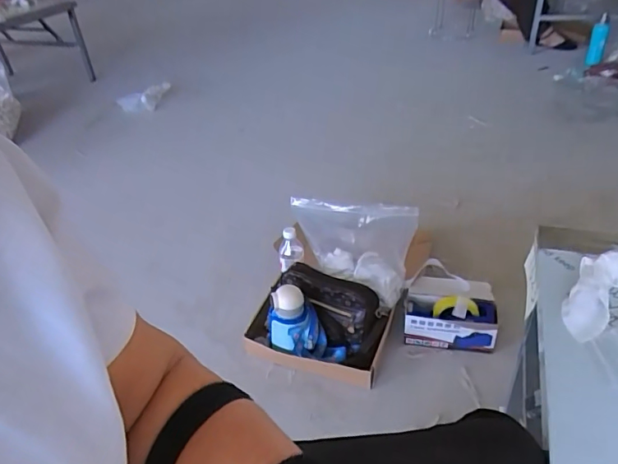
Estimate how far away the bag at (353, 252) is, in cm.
113.4
